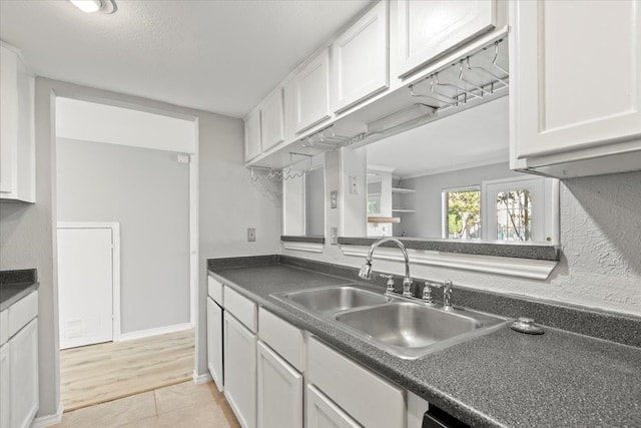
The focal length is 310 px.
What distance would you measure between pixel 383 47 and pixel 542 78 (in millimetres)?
661

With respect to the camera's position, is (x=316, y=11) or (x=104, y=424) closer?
(x=316, y=11)

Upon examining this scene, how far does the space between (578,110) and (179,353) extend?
3.32 meters

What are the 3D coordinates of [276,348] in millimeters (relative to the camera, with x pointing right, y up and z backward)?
(-188, -579, -1332)

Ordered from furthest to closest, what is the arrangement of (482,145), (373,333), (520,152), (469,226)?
(469,226) > (482,145) > (373,333) > (520,152)

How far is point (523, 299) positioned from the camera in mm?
1062

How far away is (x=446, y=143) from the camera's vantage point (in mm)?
3693

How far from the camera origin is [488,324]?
108 centimetres

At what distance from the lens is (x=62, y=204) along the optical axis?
3.00 m

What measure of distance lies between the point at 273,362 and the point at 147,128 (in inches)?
102

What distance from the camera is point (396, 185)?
645cm

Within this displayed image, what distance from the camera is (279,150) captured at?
2117 mm

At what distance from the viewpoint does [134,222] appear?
333 cm

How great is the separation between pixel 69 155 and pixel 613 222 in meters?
4.02

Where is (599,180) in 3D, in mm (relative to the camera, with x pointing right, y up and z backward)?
(827, 98, -915)

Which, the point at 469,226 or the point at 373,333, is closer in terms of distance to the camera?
the point at 373,333

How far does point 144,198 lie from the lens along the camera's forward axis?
338cm

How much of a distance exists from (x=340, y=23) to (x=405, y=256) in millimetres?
1117

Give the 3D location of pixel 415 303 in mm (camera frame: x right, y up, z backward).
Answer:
(405, -381, -1319)

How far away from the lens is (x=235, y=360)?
1.83 meters

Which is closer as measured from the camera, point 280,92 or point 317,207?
point 280,92

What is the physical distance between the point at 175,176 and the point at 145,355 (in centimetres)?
188

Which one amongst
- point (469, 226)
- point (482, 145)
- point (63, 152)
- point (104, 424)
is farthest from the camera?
point (469, 226)
